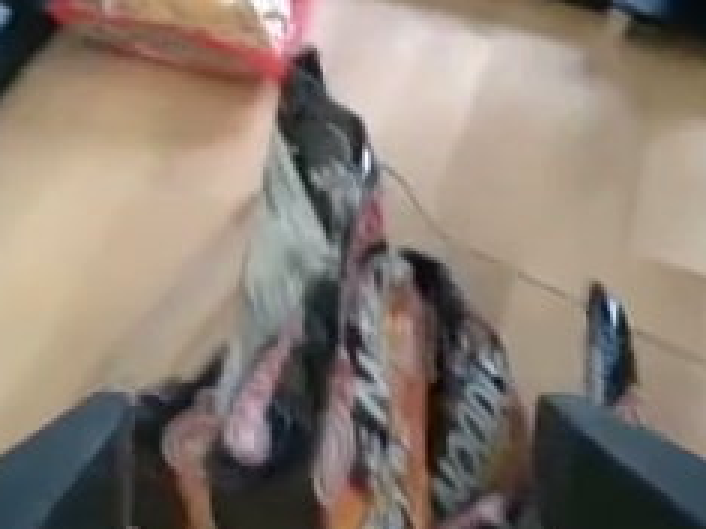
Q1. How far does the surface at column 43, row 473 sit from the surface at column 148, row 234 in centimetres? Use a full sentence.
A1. The actual distance between the surface at column 148, row 234 and the surface at column 43, row 473 is close to 39.3 centimetres.

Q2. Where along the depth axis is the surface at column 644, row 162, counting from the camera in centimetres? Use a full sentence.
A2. In camera coordinates, the surface at column 644, row 162 has a depth of 53.2 centimetres.

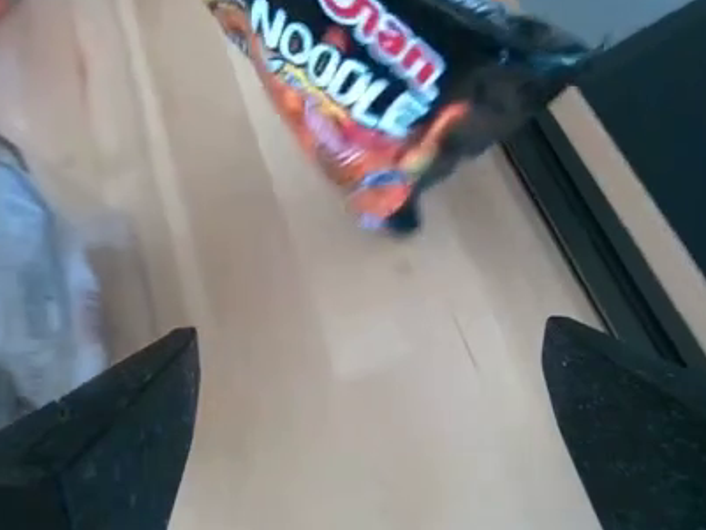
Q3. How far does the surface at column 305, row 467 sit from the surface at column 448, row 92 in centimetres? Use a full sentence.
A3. The actual distance between the surface at column 448, row 92 and the surface at column 305, row 467 is close to 15.0 centimetres.

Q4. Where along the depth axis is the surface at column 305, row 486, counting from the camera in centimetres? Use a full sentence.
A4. In camera coordinates, the surface at column 305, row 486 has a depth of 22.1 centimetres.

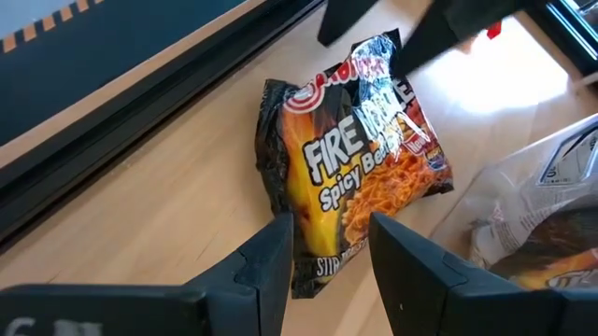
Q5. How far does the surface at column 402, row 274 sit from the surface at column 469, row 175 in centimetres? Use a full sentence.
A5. The actual distance between the surface at column 469, row 175 and the surface at column 402, row 274 is close to 22.4 centimetres.

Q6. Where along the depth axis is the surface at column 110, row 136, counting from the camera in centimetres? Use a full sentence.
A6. In camera coordinates, the surface at column 110, row 136 has a depth of 14.0 centimetres.

